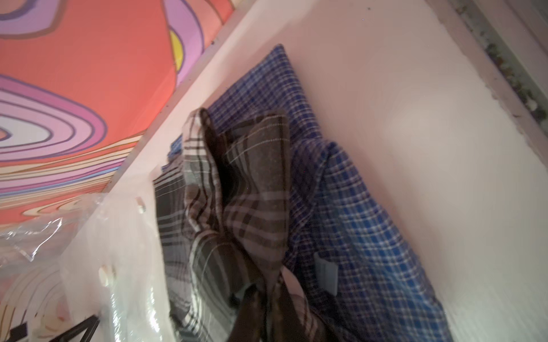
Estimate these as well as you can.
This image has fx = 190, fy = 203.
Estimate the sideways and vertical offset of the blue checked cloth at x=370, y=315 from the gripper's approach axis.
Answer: Right by 64 mm, down by 42 mm.
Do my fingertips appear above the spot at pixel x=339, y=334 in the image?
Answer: Yes.
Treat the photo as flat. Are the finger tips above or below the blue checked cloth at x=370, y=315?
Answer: Above.
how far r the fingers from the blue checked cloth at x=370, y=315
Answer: 77 mm.
